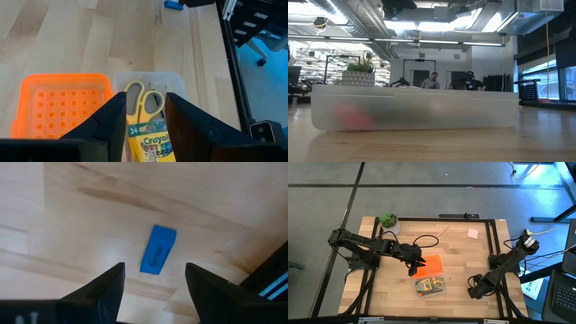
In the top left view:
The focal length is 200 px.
Operator: To center the gripper's aim on the crayon box at (154, 152), which vertical direction in the camera picture? Use a full sentence.
Robot: In this camera frame, the fingers aim at the crayon box at (154, 152) once they move down.
Operator: In the approach direction, what's the distance between the fingertips and the crayon box at (154, 152)? Use a full sentence.
Robot: The remaining forward travel before the fingers are even with the crayon box at (154, 152) is 126 mm.
Operator: Should the end effector go left or right so it's aligned with the crayon box at (154, 152)? Use a full sentence.
Robot: From the hand's current position, the crayon box at (154, 152) is to the right.
